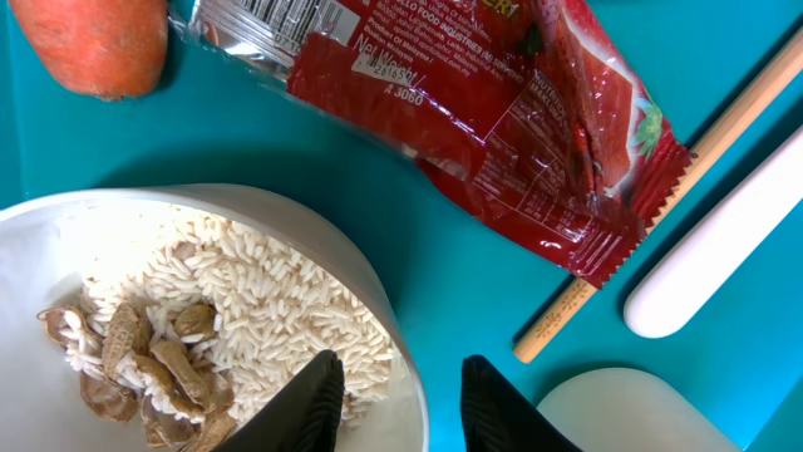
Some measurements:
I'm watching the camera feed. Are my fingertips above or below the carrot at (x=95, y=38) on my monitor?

Below

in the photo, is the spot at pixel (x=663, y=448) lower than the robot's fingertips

Yes

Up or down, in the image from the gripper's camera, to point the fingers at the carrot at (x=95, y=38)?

Up

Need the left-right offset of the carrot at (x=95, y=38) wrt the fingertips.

Left 0.063 meters

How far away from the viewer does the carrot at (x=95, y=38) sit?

Around 0.084 meters

